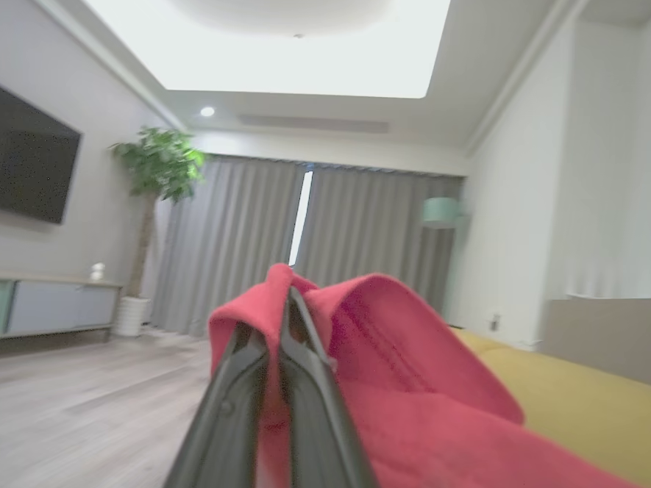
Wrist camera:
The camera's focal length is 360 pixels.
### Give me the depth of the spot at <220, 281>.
367.9 cm

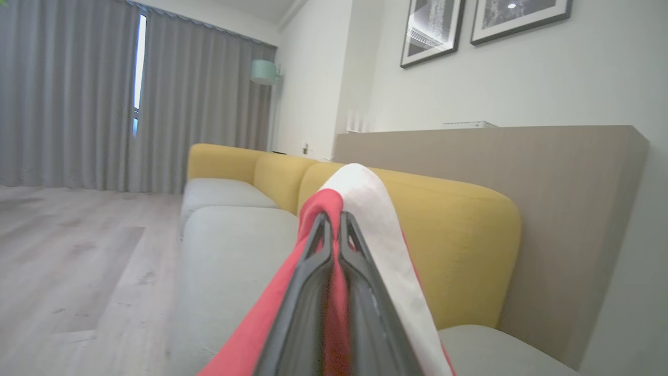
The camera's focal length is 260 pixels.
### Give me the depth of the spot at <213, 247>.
82.3 cm

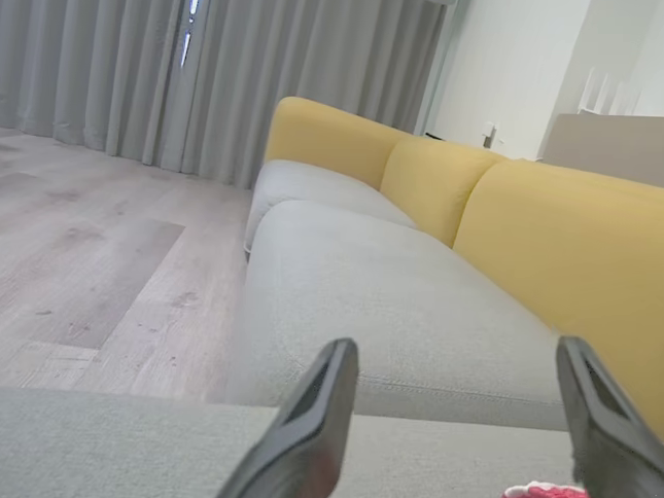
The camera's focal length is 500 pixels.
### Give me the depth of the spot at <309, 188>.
184.3 cm

